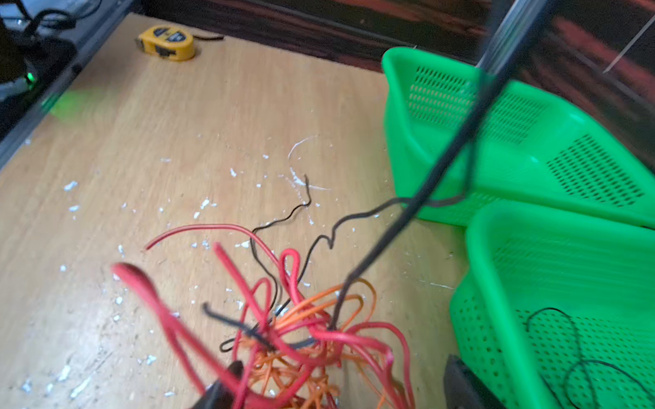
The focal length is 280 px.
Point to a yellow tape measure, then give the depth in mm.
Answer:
[167,42], 407 mm

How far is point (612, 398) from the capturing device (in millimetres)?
238

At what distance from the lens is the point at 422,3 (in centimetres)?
56.6

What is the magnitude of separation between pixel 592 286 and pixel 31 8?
777mm

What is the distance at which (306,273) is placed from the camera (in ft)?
0.845

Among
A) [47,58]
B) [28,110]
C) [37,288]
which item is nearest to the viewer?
[37,288]

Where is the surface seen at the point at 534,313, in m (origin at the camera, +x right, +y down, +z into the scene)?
(0.222, 0.110, 0.281)

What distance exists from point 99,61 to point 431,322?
0.491 m

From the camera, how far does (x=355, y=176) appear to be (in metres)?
0.360

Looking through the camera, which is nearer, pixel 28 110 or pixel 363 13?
pixel 28 110

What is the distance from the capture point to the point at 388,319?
246mm

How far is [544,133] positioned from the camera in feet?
1.555

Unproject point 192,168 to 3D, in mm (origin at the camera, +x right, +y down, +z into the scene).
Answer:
(-143, -36, 304)

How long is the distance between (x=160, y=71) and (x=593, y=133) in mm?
654

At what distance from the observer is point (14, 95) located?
0.291 metres

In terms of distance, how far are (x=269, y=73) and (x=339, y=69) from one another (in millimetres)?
143

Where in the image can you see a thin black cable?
(421,202)

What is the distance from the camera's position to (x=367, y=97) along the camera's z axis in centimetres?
49.9

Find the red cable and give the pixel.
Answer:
[160, 305]

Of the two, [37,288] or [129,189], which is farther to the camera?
[129,189]
